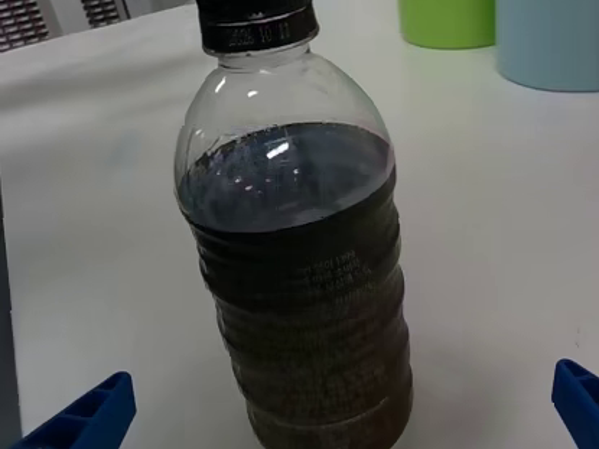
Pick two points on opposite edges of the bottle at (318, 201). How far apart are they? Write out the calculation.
Actual size ~ 6.2 cm
Endpoints: (196, 242), (395, 177)
Size in the image = sqrt((395 - 196)**2 + (242 - 177)**2) = 209 px
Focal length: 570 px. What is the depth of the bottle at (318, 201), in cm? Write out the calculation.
Distance = focal length * actual size / size in the image = 570 * 6.2 / 209 = 16.9 cm
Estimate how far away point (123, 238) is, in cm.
38.6
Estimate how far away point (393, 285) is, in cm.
18.9
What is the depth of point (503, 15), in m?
0.514
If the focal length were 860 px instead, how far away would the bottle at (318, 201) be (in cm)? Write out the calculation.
Distance = focal length * actual size / size in the image = 860 * 6.2 / 209 = 25.5 cm
